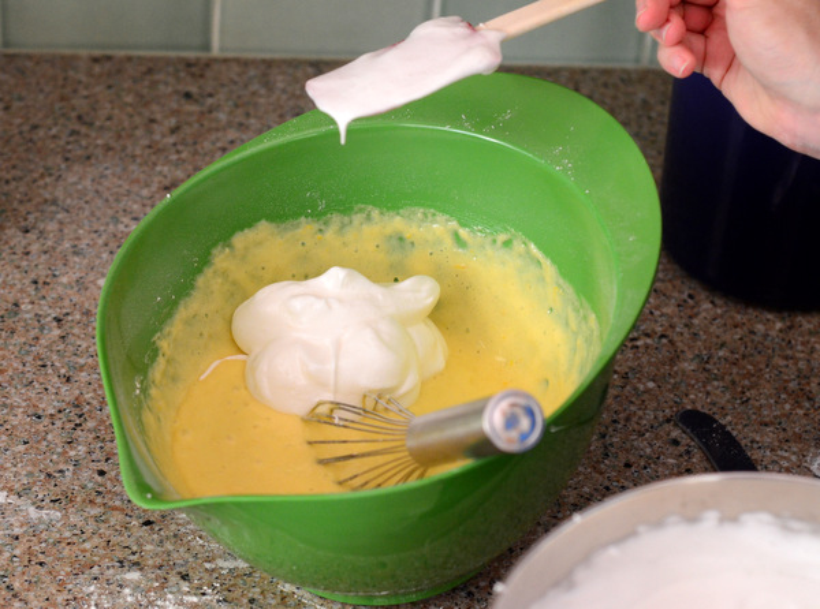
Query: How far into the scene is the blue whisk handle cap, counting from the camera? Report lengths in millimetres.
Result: Roughly 625 mm
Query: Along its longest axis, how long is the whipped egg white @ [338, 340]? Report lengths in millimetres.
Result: Roughly 104 mm
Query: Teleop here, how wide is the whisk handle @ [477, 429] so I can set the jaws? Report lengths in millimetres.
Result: Roughly 23 mm
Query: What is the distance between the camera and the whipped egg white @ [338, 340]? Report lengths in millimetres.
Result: Roughly 808 mm
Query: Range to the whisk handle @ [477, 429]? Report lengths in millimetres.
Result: Roughly 636 mm
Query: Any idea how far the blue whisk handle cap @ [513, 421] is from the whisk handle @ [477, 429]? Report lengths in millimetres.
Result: Roughly 18 mm
